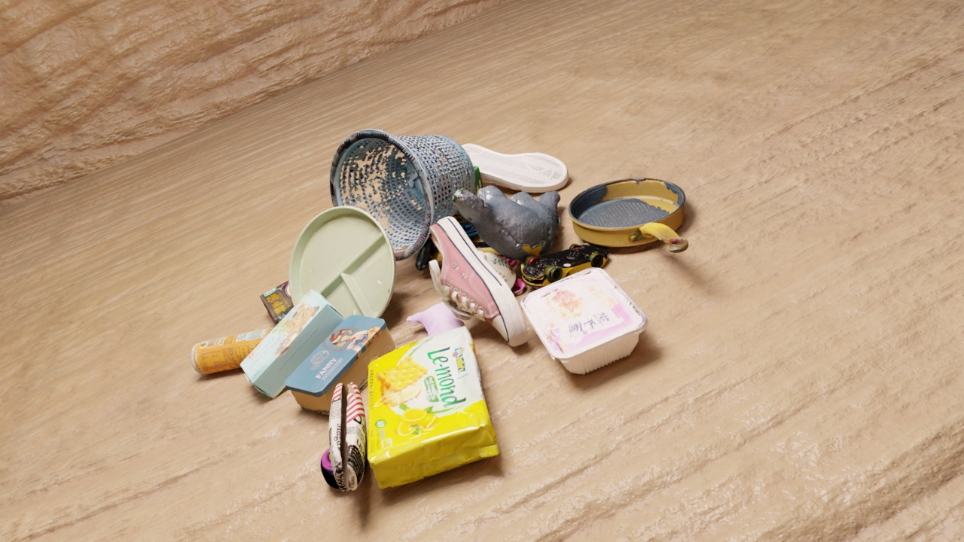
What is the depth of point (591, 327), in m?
0.941
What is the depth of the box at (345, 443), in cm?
86.9
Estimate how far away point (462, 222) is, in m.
1.304
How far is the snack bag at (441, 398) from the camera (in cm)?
92.2
